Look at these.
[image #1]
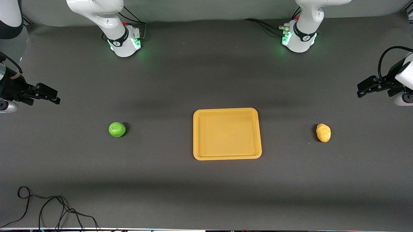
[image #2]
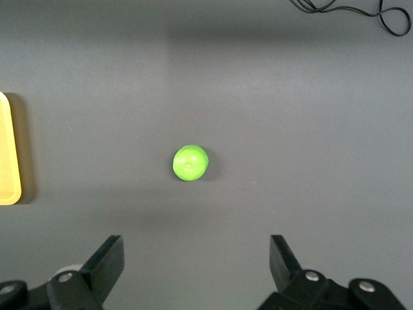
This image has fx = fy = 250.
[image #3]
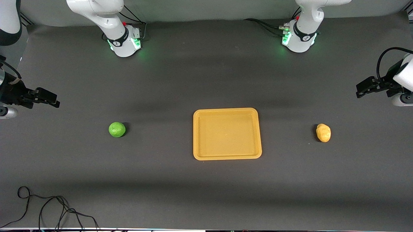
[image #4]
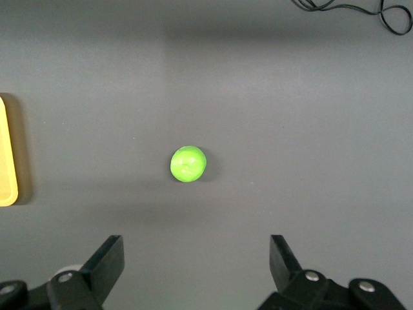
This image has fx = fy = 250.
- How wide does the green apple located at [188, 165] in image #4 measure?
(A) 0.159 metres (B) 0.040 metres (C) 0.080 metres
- C
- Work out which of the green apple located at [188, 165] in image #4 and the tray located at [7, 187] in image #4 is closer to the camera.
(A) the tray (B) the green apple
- B
